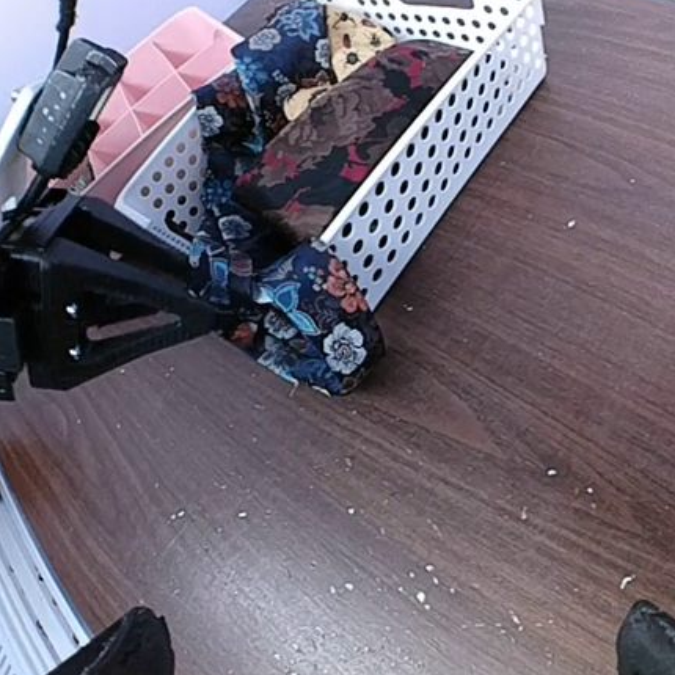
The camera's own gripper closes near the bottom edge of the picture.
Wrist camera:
Q1. How far does the patterned fabric located at column 324, row 154 sit from the gripper fingertips? Answer in a sentence.
A1. The fingertips are 25.9 cm from the patterned fabric located at column 324, row 154.

Q2. From the tips of the fingers, how far forward along the approach axis is the white perforated basket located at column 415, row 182? Tell me briefly.
A2. About 24.9 cm, forward only.

Q3. Does the white perforated basket lie left or right of the jaws? Tell me briefly.
A3. My answer: right.

Q4. wrist view, fingers at the white perforated basket, up or down? Tell me briefly.
A4. Up, toward the white perforated basket.

